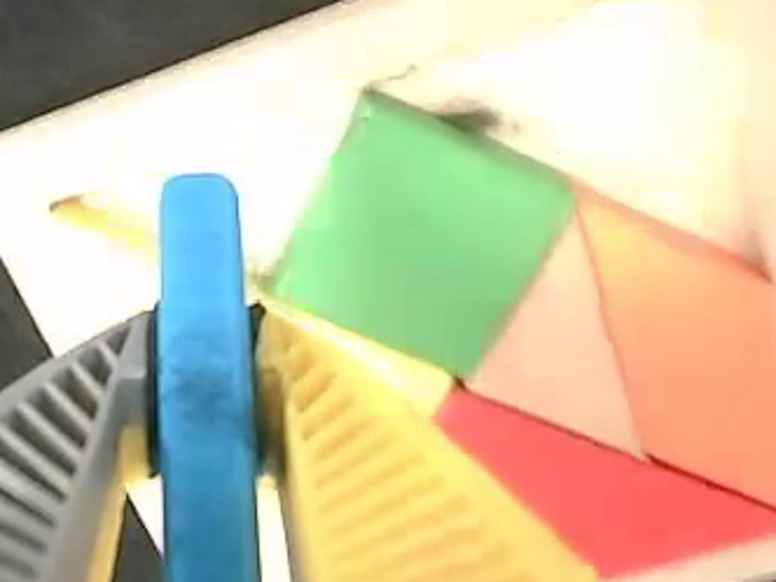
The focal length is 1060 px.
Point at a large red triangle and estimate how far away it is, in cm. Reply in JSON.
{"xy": [627, 513], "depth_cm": 18.4}
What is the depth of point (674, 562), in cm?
18.9
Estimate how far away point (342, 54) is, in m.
0.153
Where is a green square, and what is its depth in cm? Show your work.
Pixel: (431, 225)
Edges: (320, 188), (526, 288)
Span in pixels = sqrt((526 - 320)**2 + (288 - 188)**2) = 229 px
Actual span ~ 3.7 cm
Distance = focal length * actual span / span in pixels = 1060 * 3.7 / 229 = 17.1 cm
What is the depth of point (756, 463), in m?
0.179
